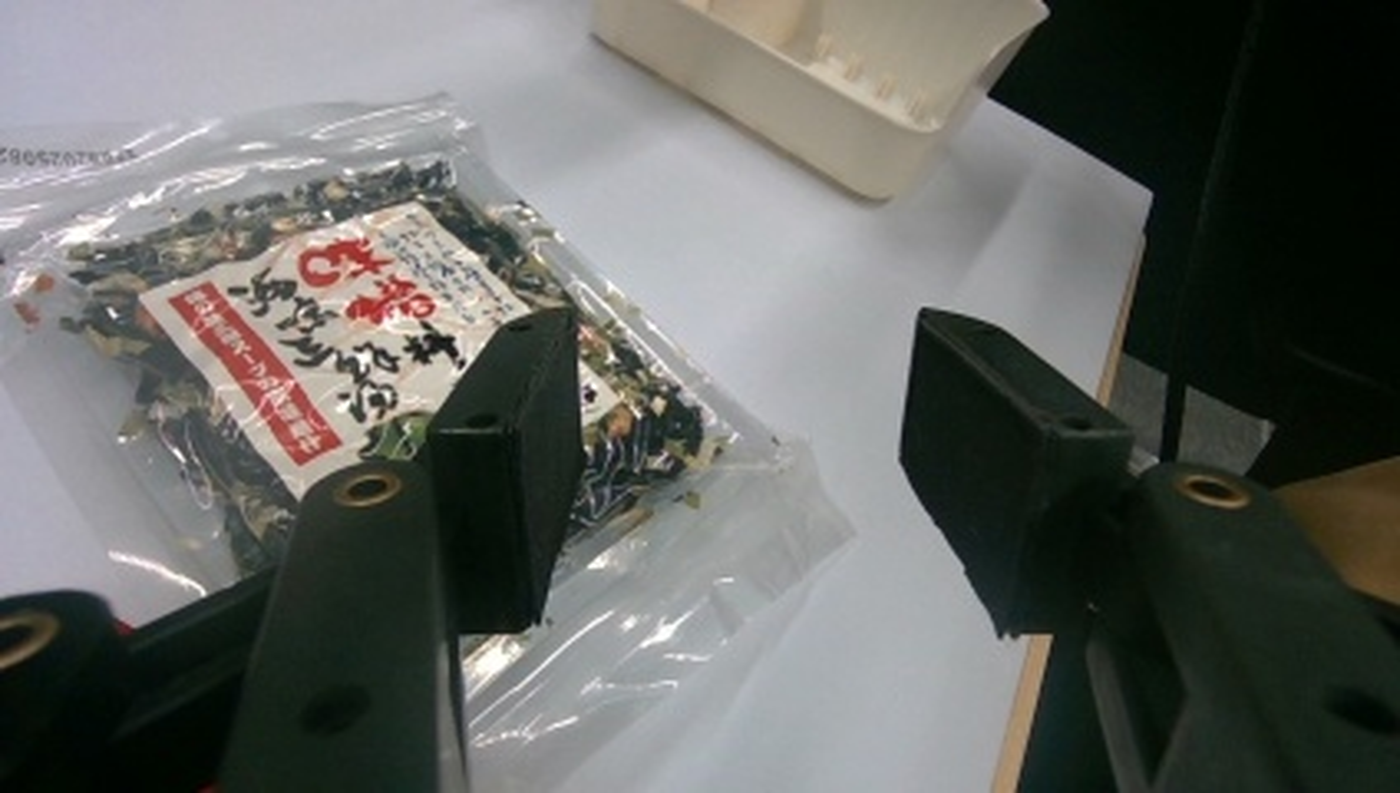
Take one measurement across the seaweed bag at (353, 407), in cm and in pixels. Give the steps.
Physical size ≈ 18.9 cm
Edges: (151, 616), (540, 216)
Size in pixels = √((540 − 151)² + (616 − 216)²) = 558 px
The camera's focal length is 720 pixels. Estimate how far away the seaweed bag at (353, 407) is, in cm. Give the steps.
Depth = focal length × physical size ÷ size in pixels = 720 × 18.9 ÷ 558 = 24.4 cm
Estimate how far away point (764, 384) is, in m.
0.288
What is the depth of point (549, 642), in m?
0.190
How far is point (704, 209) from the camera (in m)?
0.352
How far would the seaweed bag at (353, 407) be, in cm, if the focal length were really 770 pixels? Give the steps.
Depth = focal length × physical size ÷ size in pixels = 770 × 18.9 ÷ 558 = 26.1 cm
